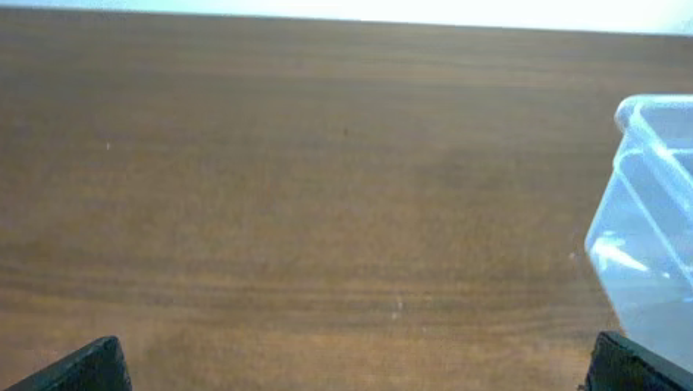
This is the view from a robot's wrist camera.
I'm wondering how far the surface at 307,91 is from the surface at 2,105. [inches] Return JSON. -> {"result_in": 10.6}
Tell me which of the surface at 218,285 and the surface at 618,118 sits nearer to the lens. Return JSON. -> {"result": "surface at 618,118"}
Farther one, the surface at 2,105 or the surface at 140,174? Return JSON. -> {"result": "surface at 2,105"}
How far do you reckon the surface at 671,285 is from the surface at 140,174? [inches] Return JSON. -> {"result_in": 13.2}
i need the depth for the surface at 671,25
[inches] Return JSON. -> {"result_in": 21.5}
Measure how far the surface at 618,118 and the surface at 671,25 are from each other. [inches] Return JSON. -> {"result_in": 16.8}
